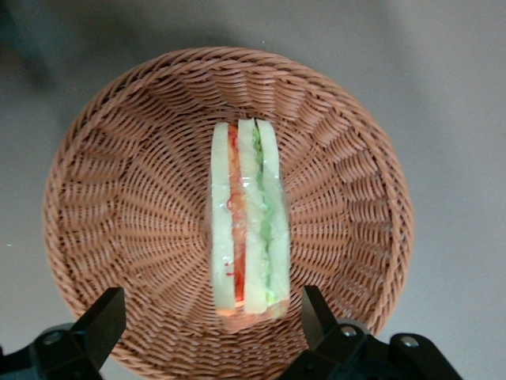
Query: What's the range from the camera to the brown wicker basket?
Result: The distance between the lens and the brown wicker basket is 28.1 cm.
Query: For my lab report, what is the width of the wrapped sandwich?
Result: The breadth of the wrapped sandwich is about 4.8 cm.
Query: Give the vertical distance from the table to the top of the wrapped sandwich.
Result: Measured up from the table, the highest point of the wrapped sandwich is at 12.7 cm.
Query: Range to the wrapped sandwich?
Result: From where the picture was taken, the wrapped sandwich is about 18.7 cm away.
